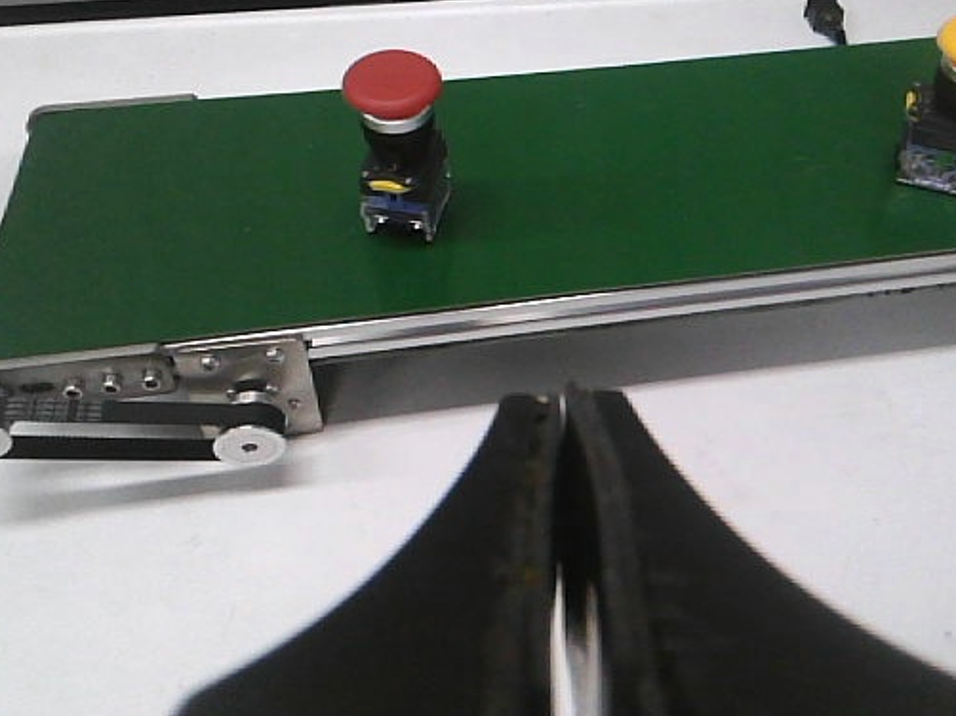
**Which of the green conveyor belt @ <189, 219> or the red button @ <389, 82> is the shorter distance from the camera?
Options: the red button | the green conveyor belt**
the red button

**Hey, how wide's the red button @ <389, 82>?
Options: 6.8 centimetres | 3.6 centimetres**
3.6 centimetres

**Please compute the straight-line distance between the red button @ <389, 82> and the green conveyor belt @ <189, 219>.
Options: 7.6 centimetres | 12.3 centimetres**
12.3 centimetres

